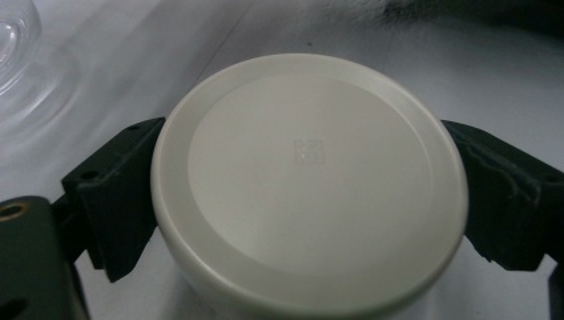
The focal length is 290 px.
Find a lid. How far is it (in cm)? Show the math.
Location: (309, 180)
Endpoints: (152, 186), (466, 186)
Size in the image = 466 - 152 = 314 px
Physical size: about 7.8 cm
Distance from the camera = focal length * physical size / size in the image = 290 * 7.8 / 314 = 7.2 cm
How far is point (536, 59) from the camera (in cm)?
17.0
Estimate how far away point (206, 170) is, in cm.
7.4
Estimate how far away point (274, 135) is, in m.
0.080
